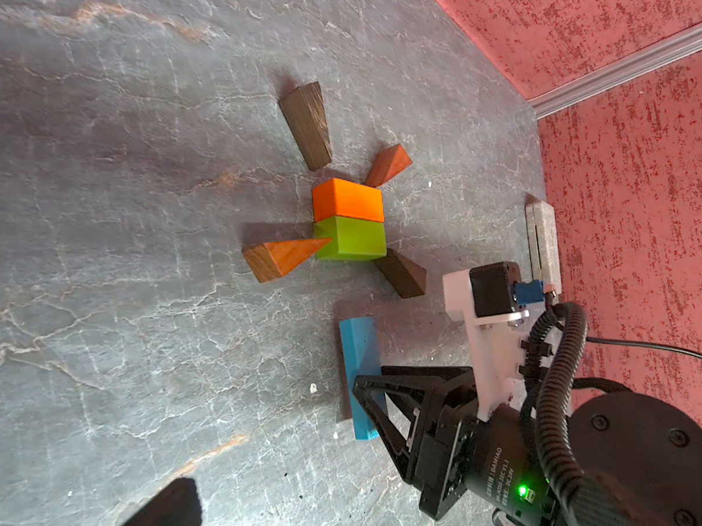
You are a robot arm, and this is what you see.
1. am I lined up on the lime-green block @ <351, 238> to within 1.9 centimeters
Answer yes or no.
No.
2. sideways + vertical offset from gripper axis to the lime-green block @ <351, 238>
Left 1.3 inches and down 1.4 inches.
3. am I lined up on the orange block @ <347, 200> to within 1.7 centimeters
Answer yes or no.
No.
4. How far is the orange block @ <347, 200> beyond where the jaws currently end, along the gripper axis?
10.2 inches.
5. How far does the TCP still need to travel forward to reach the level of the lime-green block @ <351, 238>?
9.6 inches.
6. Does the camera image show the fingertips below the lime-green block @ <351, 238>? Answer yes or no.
Yes.
